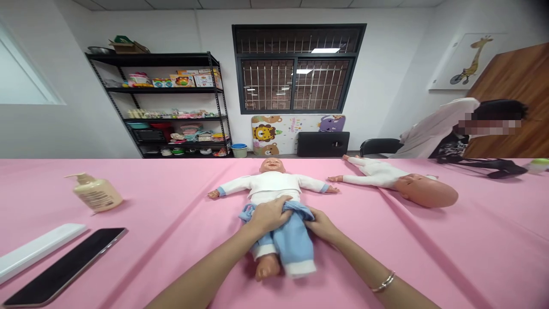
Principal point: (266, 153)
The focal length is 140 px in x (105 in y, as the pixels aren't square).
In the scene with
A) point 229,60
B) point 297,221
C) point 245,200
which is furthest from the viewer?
point 229,60

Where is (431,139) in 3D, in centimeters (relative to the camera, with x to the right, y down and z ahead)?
(108.6, -12.3, 89.9)

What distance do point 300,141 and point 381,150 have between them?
1297 millimetres

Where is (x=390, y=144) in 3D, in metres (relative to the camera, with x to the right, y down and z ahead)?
(1.078, -0.108, 1.180)

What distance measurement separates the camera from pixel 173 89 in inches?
76.00

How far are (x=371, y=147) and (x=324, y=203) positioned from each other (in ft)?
3.732

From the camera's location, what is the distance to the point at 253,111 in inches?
85.81

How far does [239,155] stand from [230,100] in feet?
3.785

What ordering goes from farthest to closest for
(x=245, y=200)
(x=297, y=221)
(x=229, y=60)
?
1. (x=229, y=60)
2. (x=245, y=200)
3. (x=297, y=221)

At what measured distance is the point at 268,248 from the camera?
0.288 metres

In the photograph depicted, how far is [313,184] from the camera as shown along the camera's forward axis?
0.526m

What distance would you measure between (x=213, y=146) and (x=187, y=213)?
208.2 cm

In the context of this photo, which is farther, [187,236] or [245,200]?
[245,200]

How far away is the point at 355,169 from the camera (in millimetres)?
729

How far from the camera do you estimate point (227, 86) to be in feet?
6.895

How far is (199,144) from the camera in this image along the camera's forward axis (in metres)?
2.397

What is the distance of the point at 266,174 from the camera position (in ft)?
1.765

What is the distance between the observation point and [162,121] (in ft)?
7.072

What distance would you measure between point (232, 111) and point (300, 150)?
1479 mm

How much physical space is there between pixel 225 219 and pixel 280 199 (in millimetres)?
200

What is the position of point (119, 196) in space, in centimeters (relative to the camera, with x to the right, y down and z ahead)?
(-54.8, 21.1, 51.4)

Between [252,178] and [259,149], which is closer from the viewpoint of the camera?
[252,178]
